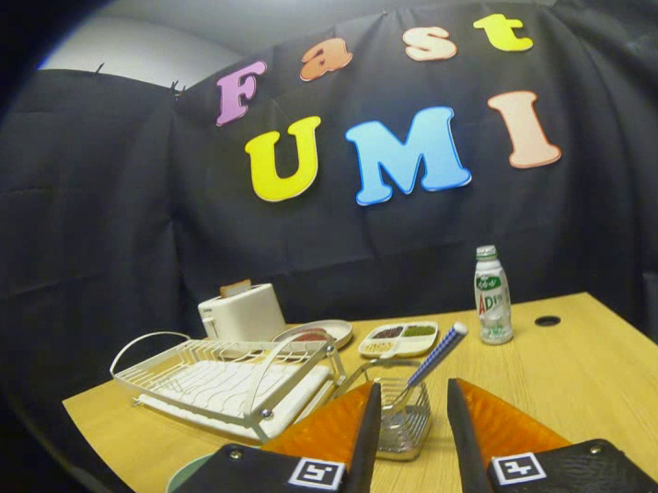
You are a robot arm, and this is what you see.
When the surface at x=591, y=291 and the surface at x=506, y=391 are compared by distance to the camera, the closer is the surface at x=506, y=391.
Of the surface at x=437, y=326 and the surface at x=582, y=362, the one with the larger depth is the surface at x=437, y=326.
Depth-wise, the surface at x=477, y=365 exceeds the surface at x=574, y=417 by 7.5 inches.
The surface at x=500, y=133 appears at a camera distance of 27.2 inches.
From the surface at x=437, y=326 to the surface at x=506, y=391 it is 10.7 inches.
